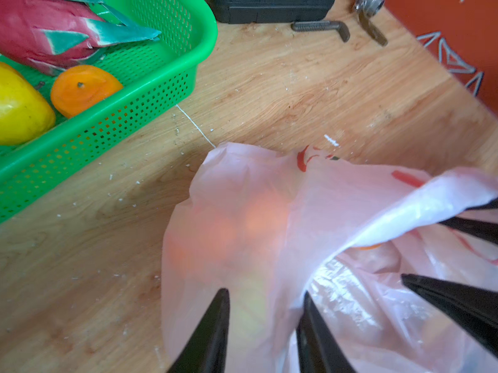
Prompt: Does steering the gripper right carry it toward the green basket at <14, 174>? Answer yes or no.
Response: no

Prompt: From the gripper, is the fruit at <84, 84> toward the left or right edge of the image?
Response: left

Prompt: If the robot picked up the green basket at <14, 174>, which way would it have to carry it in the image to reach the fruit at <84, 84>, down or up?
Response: up

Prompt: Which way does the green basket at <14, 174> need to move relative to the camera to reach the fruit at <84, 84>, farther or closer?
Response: farther

